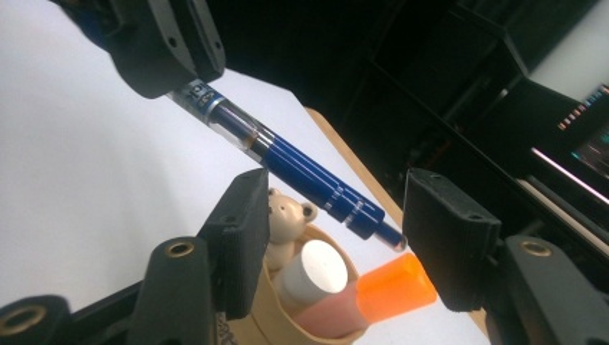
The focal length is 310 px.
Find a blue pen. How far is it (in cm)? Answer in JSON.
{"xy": [263, 145], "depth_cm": 10.2}
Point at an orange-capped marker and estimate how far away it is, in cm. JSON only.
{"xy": [394, 289], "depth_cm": 14.2}
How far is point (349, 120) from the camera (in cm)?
153.6
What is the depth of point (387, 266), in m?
0.154
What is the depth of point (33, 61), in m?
0.288
